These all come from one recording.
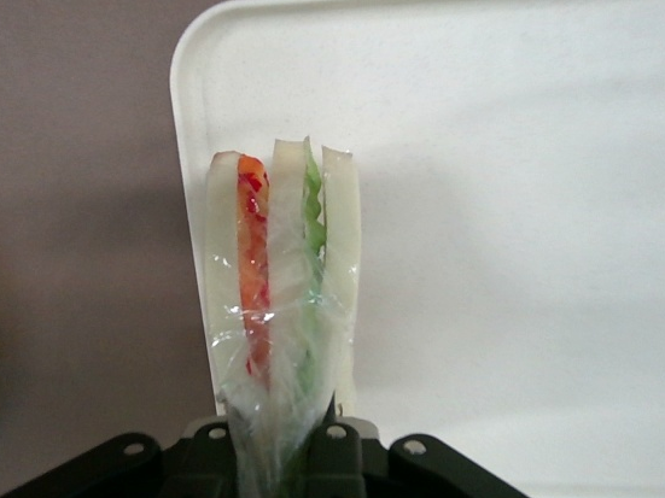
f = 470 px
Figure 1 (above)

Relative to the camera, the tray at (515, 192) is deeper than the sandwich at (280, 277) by 8.3 centimetres.
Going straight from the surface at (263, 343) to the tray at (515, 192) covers 14.7 centimetres.
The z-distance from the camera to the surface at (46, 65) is 21.9 centimetres.
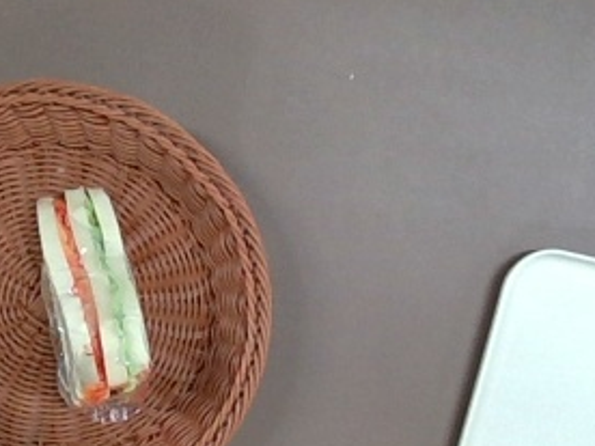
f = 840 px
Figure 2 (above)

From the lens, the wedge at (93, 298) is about 50.5 centimetres away.
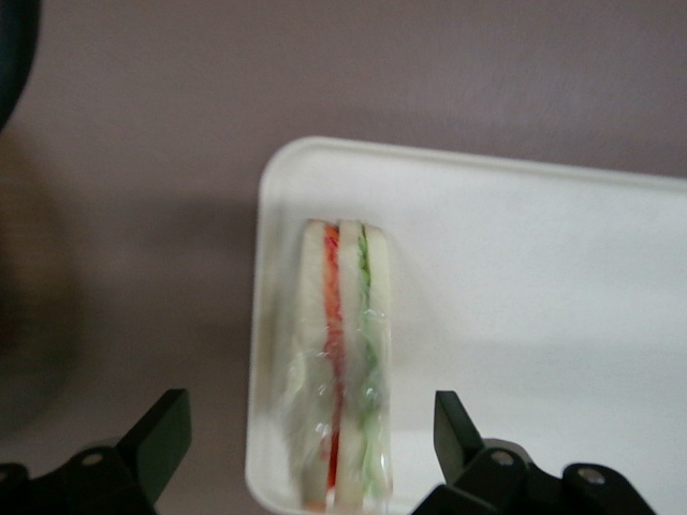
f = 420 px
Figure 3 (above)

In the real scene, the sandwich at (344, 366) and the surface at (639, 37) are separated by 23.5 centimetres, point to point.
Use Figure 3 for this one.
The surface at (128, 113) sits 25.2 centimetres from the camera.
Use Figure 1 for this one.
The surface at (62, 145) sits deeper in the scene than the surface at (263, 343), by 10.5 centimetres.
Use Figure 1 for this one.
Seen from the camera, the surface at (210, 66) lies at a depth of 21.0 centimetres.
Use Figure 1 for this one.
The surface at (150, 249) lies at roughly 24.2 centimetres from the camera.
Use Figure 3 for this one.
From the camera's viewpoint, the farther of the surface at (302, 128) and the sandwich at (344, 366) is the surface at (302, 128).
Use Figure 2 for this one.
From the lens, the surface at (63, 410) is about 57.3 centimetres away.
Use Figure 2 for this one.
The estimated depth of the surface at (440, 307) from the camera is 62.0 centimetres.
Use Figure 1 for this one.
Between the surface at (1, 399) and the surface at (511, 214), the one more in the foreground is the surface at (511, 214).
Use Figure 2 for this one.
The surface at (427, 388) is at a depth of 62.0 centimetres.
